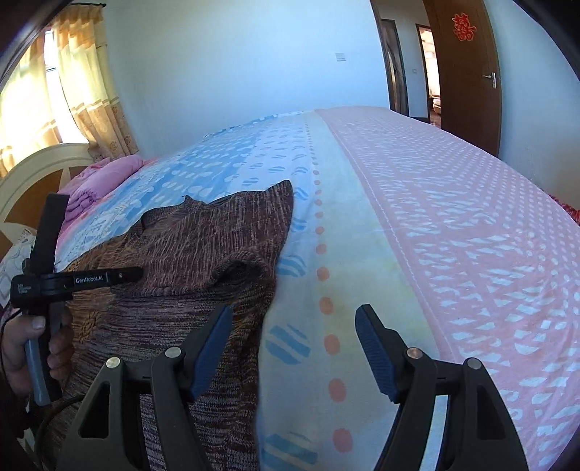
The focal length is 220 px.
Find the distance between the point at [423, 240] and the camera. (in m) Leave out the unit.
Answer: 0.182
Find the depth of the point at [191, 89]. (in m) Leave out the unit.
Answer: 1.547
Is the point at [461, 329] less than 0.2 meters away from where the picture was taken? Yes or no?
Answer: Yes
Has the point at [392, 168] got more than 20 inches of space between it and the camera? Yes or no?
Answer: No
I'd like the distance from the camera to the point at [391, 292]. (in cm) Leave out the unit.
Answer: 15.2
